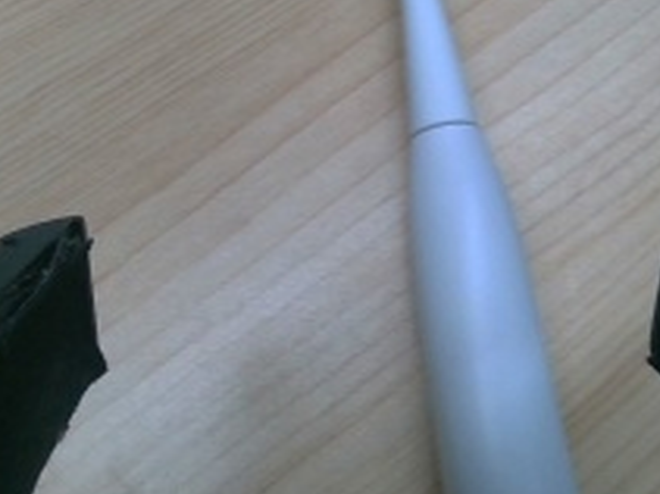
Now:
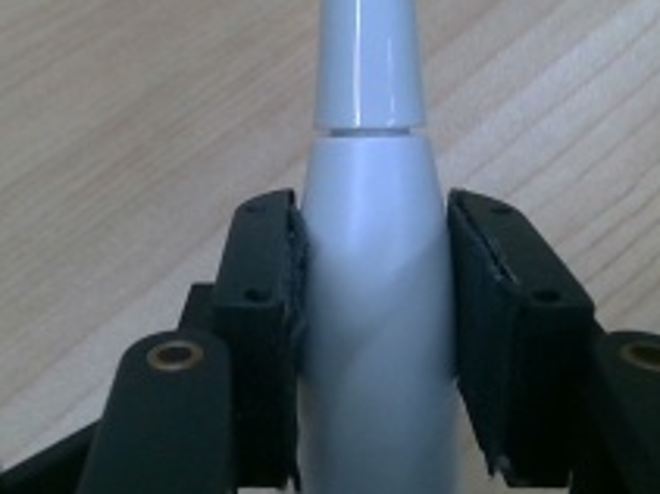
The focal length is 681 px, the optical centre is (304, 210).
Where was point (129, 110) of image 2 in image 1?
[157, 23]
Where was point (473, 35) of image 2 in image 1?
out of view
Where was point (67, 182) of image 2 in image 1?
[95, 86]
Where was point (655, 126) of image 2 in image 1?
[656, 52]
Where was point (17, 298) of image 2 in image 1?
[42, 189]
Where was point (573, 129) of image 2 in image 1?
[578, 52]
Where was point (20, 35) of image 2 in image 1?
out of view
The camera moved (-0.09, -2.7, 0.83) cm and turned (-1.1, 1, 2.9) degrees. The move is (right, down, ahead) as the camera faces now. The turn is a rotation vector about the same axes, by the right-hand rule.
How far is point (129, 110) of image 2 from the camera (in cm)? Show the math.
Match in image 1: (157, 23)
Lens distortion: small
Without the rotation = (157, 23) rotated by (1.1, -1, -2.9) degrees = (134, 16)
Shift in y = 16 − 110 = -94 px
Pixels from centre = 16 − 210 = -194 px
Depth = (focal length × move down − pixels from centre × move ahead) ÷ shift = (681 × (-2.7) − (-194) × 0.83) ÷ (-94) = (-1838.7 − (-161.02)) ÷ (-94) = -1677.68 ÷ (-94) = 17.8 cm
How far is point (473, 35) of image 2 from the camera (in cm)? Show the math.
Match in image 1: out of view, so can't triangulate
Depth ≈ 17.2 cm
